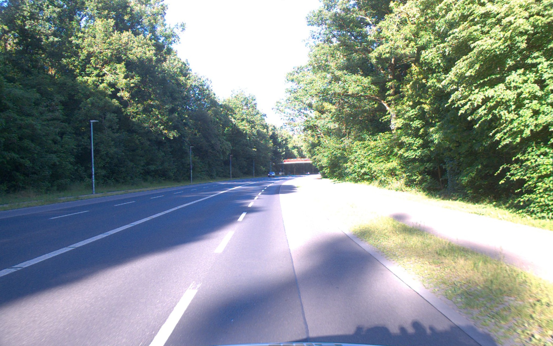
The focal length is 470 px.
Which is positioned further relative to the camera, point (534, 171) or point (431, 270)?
point (534, 171)

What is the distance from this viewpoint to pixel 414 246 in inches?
373

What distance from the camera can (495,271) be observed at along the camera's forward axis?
696 centimetres

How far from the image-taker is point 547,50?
12.2 meters

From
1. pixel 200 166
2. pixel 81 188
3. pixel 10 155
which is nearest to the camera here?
pixel 10 155

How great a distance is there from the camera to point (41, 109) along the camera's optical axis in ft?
109

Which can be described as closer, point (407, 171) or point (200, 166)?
point (407, 171)

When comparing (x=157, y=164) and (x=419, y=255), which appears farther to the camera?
(x=157, y=164)

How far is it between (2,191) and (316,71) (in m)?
25.8

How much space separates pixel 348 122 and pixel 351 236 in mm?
36357

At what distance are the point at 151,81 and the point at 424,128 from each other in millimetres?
29221

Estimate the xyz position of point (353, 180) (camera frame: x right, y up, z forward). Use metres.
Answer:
(8.51, -1.14, 54.74)

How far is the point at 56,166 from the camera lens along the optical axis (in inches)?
1404

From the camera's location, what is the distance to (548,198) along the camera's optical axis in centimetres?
1279

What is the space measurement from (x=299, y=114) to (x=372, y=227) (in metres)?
63.0

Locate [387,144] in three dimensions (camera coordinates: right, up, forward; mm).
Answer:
(8422, 1925, 36701)

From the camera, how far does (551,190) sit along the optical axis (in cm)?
1313

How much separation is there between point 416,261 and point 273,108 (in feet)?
233

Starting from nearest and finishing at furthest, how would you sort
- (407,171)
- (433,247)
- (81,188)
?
(433,247) → (407,171) → (81,188)

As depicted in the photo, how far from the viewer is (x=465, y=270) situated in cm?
734

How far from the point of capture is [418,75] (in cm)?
2582

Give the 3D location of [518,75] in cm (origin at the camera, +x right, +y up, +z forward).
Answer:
(659, 250, 1292)

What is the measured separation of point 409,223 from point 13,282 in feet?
35.7
